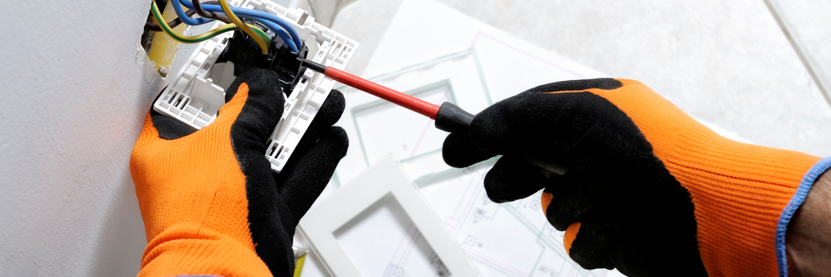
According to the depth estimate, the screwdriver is 0.355 m from the camera.
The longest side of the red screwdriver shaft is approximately 0.093 m.
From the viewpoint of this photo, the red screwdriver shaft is 0.358 m away.
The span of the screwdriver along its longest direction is 0.190 m.
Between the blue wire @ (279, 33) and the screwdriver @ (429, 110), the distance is 0.113 m.
